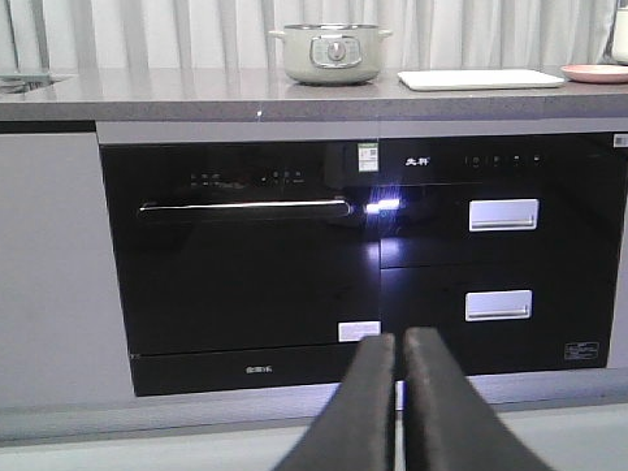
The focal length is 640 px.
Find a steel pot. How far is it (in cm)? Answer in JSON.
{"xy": [321, 53], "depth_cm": 149.5}
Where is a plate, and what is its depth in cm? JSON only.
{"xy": [587, 73], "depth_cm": 158.0}
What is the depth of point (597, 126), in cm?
146.3
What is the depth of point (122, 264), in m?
1.422
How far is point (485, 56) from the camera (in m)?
2.006
